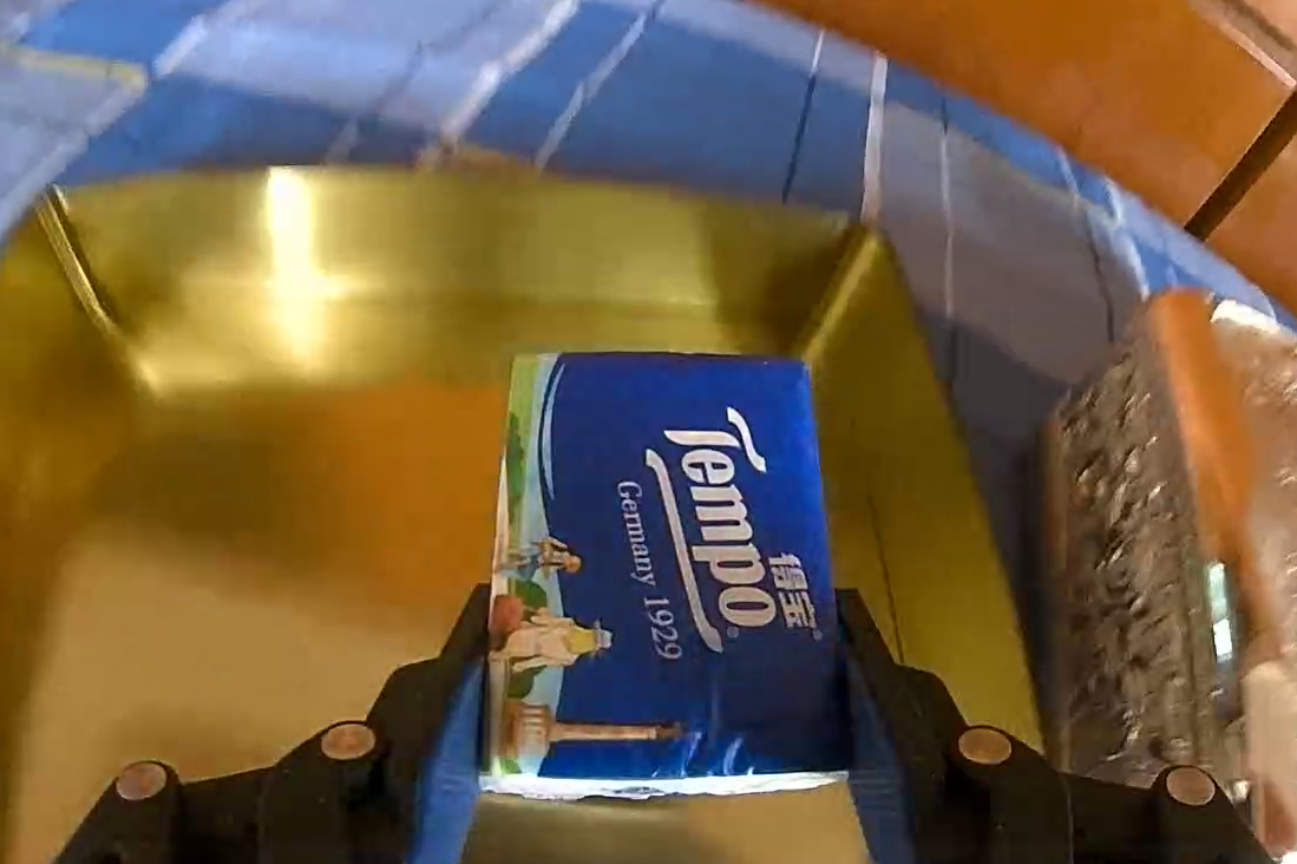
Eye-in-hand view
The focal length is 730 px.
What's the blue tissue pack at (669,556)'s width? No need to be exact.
2 in
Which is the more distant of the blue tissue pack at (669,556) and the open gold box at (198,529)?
The open gold box
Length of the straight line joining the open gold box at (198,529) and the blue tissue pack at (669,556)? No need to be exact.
6 in
